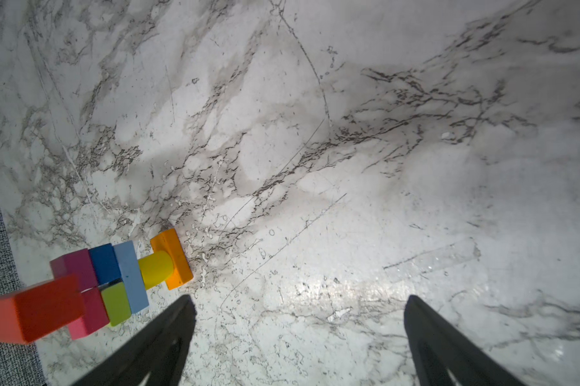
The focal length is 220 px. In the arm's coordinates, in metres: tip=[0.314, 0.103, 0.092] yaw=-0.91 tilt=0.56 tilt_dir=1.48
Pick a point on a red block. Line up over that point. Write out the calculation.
Red block: at (52, 295)
Going straight down, the gripper lands at: (341, 245)
Gap right in the image ≈ -0.172 m
Gap up in the image ≈ -0.023 m
Image right, in the arm's axes = (cos(yaw), sin(yaw)) = (cos(-0.91), sin(-0.91)) = (0.614, -0.790)
Image up, in the arm's axes = (-sin(yaw), cos(yaw)) = (0.790, 0.614)
Move = gap right × image right + gap up × image up = -0.172 × (0.614, -0.790) + (-0.023) × (0.790, 0.614) = (-0.124, 0.122) m
Target = tip + move = (0.314, 0.103) + (-0.124, 0.122) = (0.190, 0.225) m
Length of the move = √((-0.124)² + 0.122²) = 0.174 m
Lined up to begin with (within 0.02 m)? 0.174 ≥ 0.02, so no
